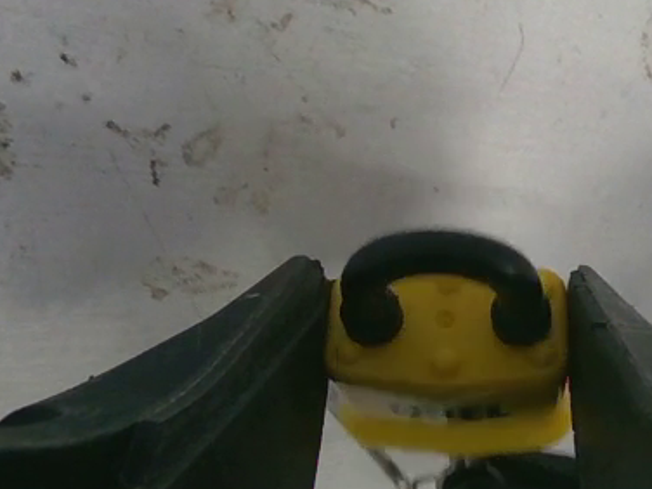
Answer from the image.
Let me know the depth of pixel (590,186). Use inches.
I'd estimate 8.9 inches.
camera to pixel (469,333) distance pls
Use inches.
Roughly 5.0 inches.
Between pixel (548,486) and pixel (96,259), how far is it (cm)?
approx 11.1 centimetres
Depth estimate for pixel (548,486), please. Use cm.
16.6 centimetres, roughly.
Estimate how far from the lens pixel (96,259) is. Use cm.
I'd say 17.5 centimetres.
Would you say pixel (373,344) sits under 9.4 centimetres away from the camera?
no
